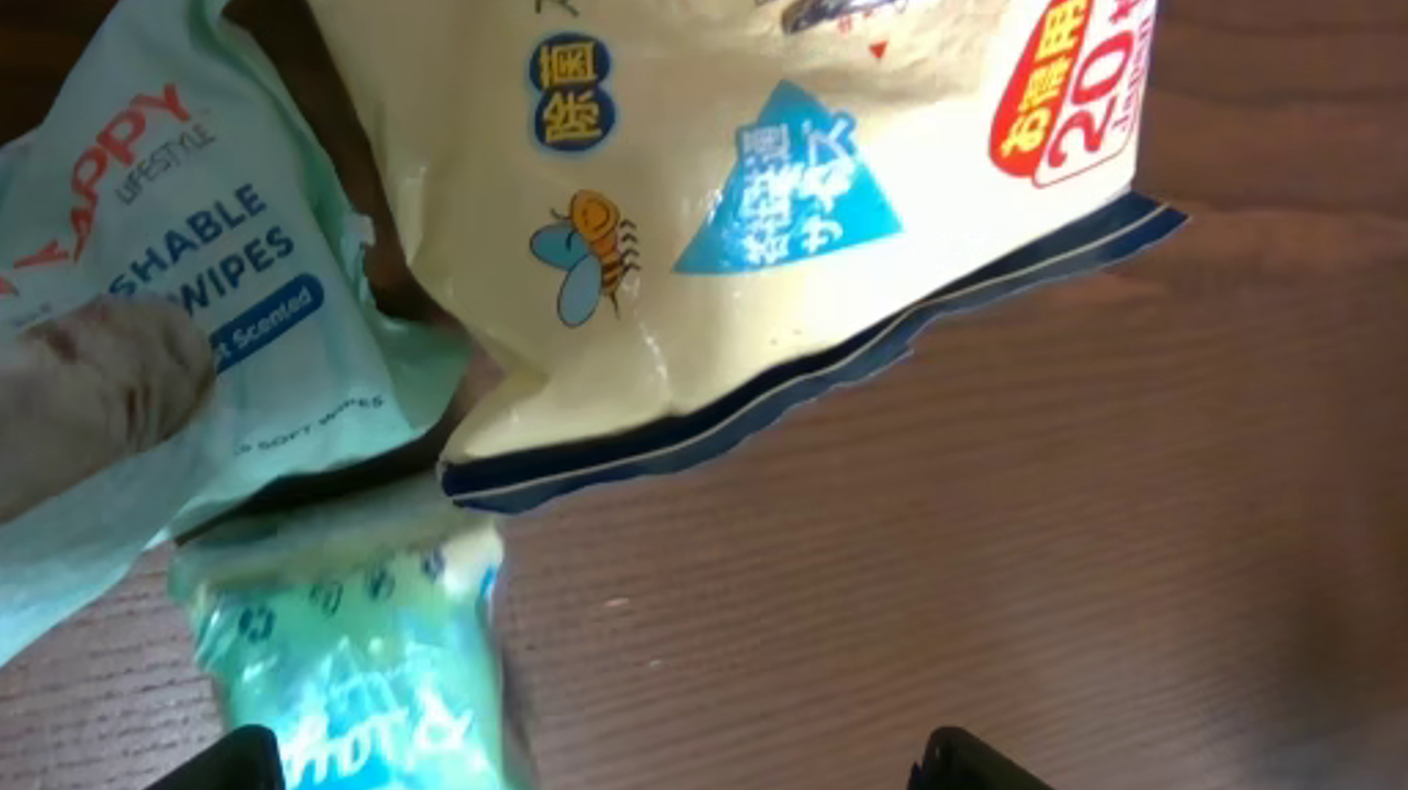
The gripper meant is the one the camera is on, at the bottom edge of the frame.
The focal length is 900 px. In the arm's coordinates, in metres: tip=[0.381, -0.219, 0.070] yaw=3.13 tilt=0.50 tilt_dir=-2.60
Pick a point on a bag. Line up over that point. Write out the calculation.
Bag: at (734, 165)
Going straight down, the gripper lands at: (463, 638)
Offset right in the picture ≈ 0.031 m
Offset up in the picture ≈ 0.067 m
Picture right, in the arm's axes = (cos(yaw), sin(yaw)) = (cos(3.13), sin(3.13)) = (-1.000, 0.012)
Picture up, in the arm's axes = (-sin(yaw), cos(yaw)) = (-0.012, -1.000)
Move = offset right × picture right + offset up × picture up = 0.031 × (-1.000, 0.012) + 0.067 × (-0.012, -1.000) = (-0.032, -0.067) m
Goal = tip + move = (0.381, -0.219) + (-0.032, -0.067) = (0.349, -0.286) m
Distance to move = √((-0.032)² + (-0.067)²) = 0.074 m
Lined up before moving (within 0.02 m)? 0.074 ≥ 0.02, so no
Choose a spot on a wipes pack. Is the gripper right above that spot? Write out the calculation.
Wipes pack: at (39, 355)
Going straight down, the gripper lands at: (463, 638)
Offset right in the picture ≈ -0.051 m
Offset up in the picture ≈ 0.044 m
Picture right, in the arm's axes = (cos(yaw), sin(yaw)) = (cos(3.13), sin(3.13)) = (-1.000, 0.012)
Picture up, in the arm's axes = (-sin(yaw), cos(yaw)) = (-0.012, -1.000)
Move = offset right × picture right + offset up × picture up = -0.051 × (-1.000, 0.012) + 0.044 × (-0.012, -1.000) = (0.050, -0.045) m
Goal = tip + move = (0.381, -0.219) + (0.050, -0.045) = (0.431, -0.264) m
Distance to move = √(0.050² + (-0.045)²) = 0.067 m
Lined up (within 0.02 m)? 0.067 ≥ 0.02, so no
